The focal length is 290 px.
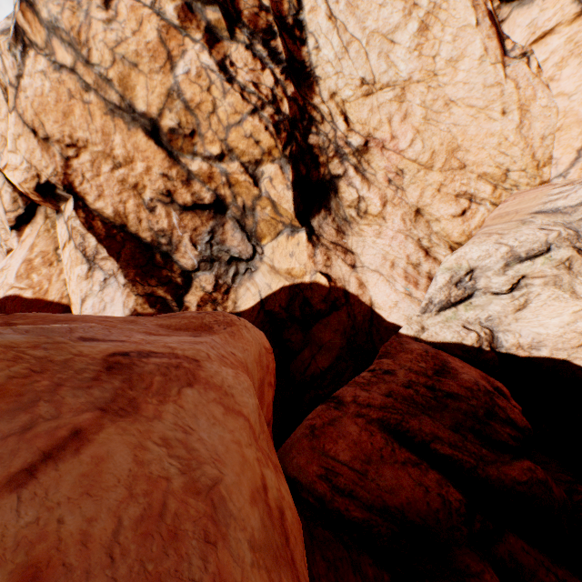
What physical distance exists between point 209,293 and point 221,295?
0.66 m

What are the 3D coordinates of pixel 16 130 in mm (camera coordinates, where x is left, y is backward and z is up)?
(13389, -14211, 7838)

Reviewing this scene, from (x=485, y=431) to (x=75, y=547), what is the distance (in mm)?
8999

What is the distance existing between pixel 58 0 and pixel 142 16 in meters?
3.33

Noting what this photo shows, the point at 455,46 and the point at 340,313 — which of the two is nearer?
the point at 340,313

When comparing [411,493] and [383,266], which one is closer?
[411,493]

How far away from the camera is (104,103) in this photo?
13.3 m

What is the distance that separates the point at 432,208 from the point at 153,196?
14380 millimetres

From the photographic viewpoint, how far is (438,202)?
14.5 m

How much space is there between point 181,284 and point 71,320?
12.8 meters

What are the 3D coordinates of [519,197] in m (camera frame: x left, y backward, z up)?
(-9.98, -12.70, 4.07)

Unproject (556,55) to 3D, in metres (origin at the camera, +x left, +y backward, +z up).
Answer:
(-12.66, -13.85, 11.19)

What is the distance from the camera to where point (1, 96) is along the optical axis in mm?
14555

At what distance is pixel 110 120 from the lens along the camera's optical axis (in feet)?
44.8

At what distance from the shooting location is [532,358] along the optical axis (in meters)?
11.0

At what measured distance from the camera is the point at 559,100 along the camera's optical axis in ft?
45.5

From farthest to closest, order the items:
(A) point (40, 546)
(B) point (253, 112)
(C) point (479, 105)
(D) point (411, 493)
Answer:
(C) point (479, 105), (B) point (253, 112), (D) point (411, 493), (A) point (40, 546)

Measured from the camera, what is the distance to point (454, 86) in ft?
48.0

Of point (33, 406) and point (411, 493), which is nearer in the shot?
point (33, 406)

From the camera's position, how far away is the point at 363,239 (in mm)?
15320

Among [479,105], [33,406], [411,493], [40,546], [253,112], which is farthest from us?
[479,105]

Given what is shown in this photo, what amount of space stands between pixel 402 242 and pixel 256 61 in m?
10.8

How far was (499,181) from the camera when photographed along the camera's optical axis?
47.3ft
